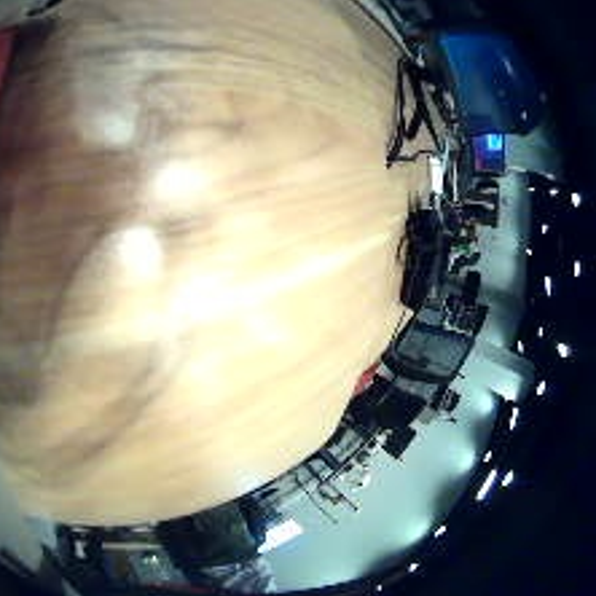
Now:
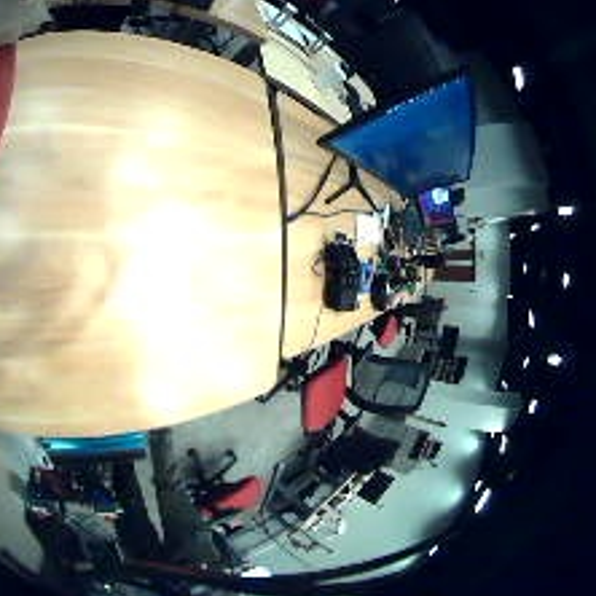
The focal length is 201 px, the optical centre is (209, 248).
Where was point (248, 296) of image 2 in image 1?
[320, 382]
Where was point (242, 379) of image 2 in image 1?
[290, 458]
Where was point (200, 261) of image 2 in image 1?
[195, 386]
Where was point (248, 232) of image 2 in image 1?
[338, 240]
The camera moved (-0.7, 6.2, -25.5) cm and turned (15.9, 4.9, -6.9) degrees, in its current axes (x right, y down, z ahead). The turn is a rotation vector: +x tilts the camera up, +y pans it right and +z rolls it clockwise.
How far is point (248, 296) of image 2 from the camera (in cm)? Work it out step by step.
Match in image 1: (320, 382)
Lens distortion: too large to triangulate
Depth ≈ 35.5 cm
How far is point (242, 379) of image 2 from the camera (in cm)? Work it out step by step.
Match in image 1: (290, 458)
Lens distortion: too large to triangulate
Depth ≈ 34.4 cm
